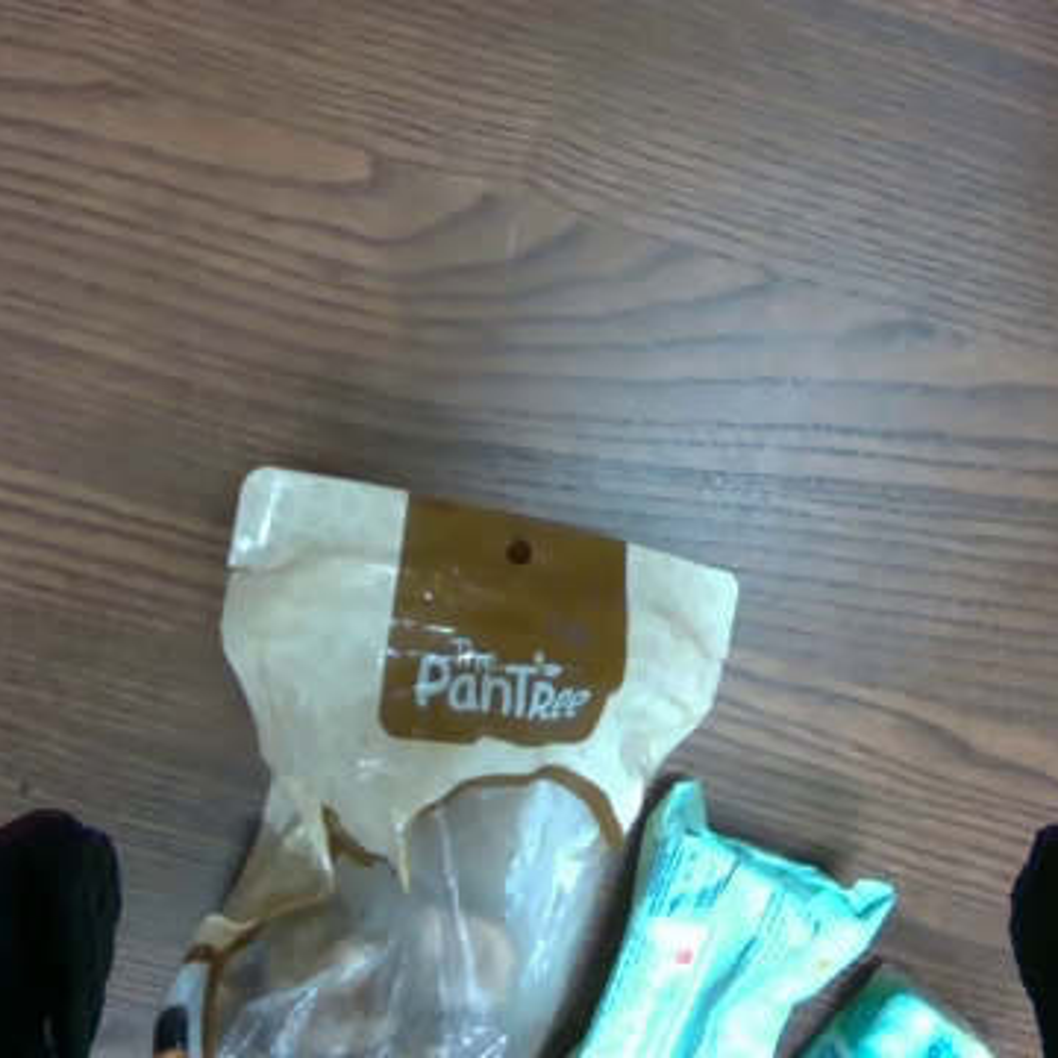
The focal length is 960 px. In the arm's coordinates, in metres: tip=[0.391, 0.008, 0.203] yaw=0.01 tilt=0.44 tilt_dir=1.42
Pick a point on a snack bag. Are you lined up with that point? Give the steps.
Snack bag: at (465, 662)
Going straight down, the gripper lands at: (506, 647)
Gap right in the picture: about -0.011 m
Gap up in the picture: about -0.003 m
Picture right, in the arm's axes = (cos(yaw), sin(yaw)) = (cos(0.01), sin(0.01)) = (1.000, 0.010)
Picture up, in the arm's axes = (-sin(yaw), cos(yaw)) = (-0.010, 1.000)
Move = gap right * picture right + gap up * picture up = -0.011 * (1.000, 0.010) + (-0.003) * (-0.010, 1.000) = (-0.011, -0.003) m
Goal = tip + move = (0.391, 0.008) + (-0.011, -0.003) = (0.380, 0.005) m
Distance to move = sqrt((-0.011)^2 + (-0.003)^2) = 0.011 m
Lined up (within 0.02 m)? 0.011 < 0.02, so yes
